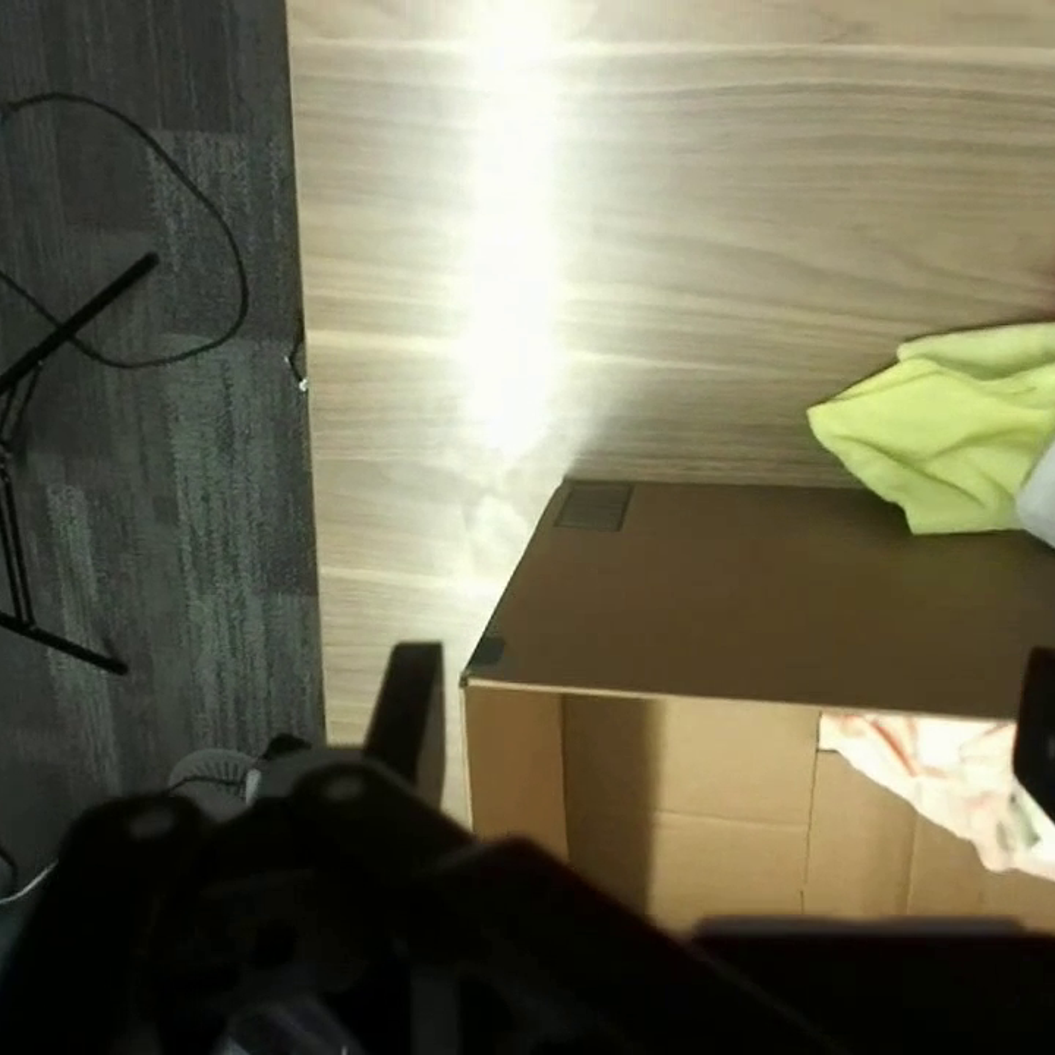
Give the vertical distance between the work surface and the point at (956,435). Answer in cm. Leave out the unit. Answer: 3.7
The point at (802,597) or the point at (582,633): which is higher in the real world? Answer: point at (582,633)
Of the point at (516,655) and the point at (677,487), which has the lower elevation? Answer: point at (677,487)
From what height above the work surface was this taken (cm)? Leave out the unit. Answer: 65.0
